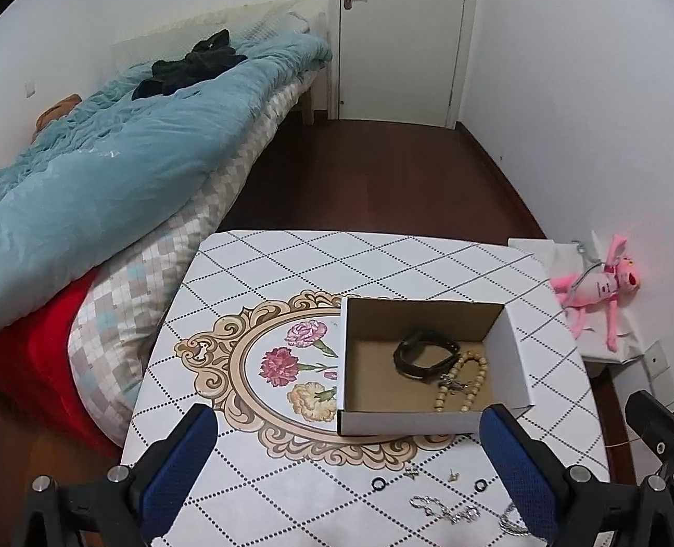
Input: depth from camera for the point at 443,402
Use m. Answer in a sentence.
Output: The camera is 0.30m from the point at 443,402.
Input: depth from camera for the point at 457,142
Use m. Answer in a sentence.
Output: The camera is 1.92m from the point at 457,142.
Input: depth from camera for the point at 355,222
Use m. Answer in a sentence.
Output: The camera is 1.25m from the point at 355,222.
Input: depth from camera for the point at 121,90
Use m. Answer in a sentence.
Output: The camera is 1.24m from the point at 121,90.
Input: depth from camera for the point at 359,380
Use m. Answer in a sentence.
Output: The camera is 0.32m from the point at 359,380.
Input: depth from camera for the point at 549,99
Use m. Answer in a sentence.
Output: The camera is 0.95m from the point at 549,99.
